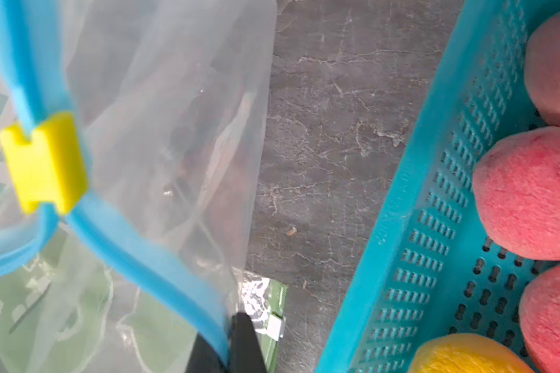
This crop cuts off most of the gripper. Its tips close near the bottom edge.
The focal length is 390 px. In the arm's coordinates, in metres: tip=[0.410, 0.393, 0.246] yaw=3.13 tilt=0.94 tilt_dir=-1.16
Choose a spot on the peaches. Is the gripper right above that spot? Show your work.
Peaches: pixel (546, 190)
Going straight down, the gripper lands at: (347, 319)
Gap right in the picture ≈ 0.098 m
Gap up in the picture ≈ 0.058 m
Picture right, in the arm's axes = (cos(yaw), sin(yaw)) = (cos(3.13), sin(3.13)) = (-1.000, 0.012)
Picture up, in the arm's axes = (-sin(yaw), cos(yaw)) = (-0.012, -1.000)
Move = gap right × picture right + gap up × picture up = 0.098 × (-1.000, 0.012) + 0.058 × (-0.012, -1.000) = (-0.099, -0.057) m
Goal = tip + move = (0.410, 0.393) + (-0.099, -0.057) = (0.311, 0.336) m
Distance to move = √((-0.099)² + (-0.057)²) = 0.114 m
Lined up (within 0.02 m)? 0.114 ≥ 0.02, so no
